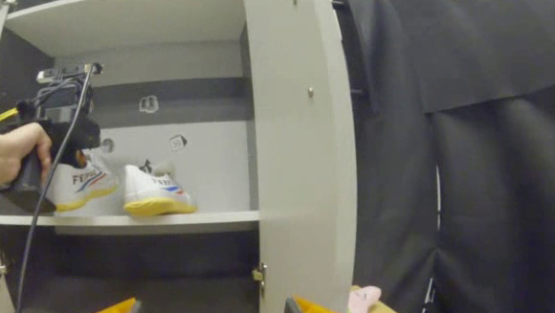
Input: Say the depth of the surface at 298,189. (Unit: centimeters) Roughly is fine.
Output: About 27 cm.
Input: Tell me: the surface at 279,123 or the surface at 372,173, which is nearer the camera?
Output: The surface at 279,123.
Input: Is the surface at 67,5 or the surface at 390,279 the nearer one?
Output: The surface at 67,5.
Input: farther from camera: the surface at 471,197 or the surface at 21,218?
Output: The surface at 471,197.
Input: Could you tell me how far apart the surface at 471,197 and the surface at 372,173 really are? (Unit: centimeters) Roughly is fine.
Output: About 39 cm.
